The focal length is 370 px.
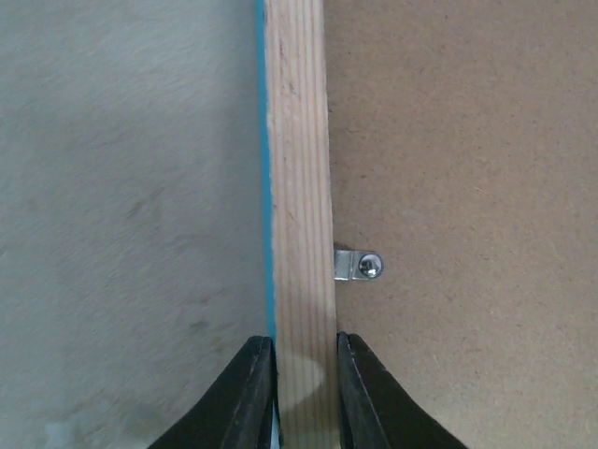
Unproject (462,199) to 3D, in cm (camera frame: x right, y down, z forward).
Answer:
(4.6, -0.7, 10.4)

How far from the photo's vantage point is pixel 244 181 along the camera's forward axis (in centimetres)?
10.3

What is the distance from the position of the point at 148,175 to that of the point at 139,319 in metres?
0.04

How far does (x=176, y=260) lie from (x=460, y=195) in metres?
0.08

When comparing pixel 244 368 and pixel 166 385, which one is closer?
pixel 244 368

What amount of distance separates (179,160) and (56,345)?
5.8 centimetres

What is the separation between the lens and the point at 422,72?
0.333ft

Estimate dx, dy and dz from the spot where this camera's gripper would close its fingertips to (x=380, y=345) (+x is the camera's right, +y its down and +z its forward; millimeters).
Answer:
(21, -1, 5)

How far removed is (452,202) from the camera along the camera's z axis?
103 millimetres

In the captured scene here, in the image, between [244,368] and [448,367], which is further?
[448,367]

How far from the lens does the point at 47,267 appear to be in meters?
0.09

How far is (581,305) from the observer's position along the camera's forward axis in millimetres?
110

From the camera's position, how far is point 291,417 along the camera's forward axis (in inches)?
3.18

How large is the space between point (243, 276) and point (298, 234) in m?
0.03

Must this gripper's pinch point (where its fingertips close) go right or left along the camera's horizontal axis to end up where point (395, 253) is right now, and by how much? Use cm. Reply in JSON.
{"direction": "right", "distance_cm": 2.5}

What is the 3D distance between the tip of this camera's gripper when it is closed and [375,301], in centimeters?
2.4

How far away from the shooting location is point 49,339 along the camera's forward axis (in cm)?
9.4

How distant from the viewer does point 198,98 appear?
10.0 centimetres

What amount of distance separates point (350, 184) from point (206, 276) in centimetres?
4.7

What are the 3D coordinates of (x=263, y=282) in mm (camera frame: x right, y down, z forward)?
(-10, 16, 104)

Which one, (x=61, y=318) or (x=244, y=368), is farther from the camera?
(x=61, y=318)

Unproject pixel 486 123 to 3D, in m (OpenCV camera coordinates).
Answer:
(0.054, -0.029, 0.105)

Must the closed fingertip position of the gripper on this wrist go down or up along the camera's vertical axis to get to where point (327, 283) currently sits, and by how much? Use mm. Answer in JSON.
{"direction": "up", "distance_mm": 20}

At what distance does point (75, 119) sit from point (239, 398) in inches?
3.22

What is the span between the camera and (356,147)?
0.10 meters
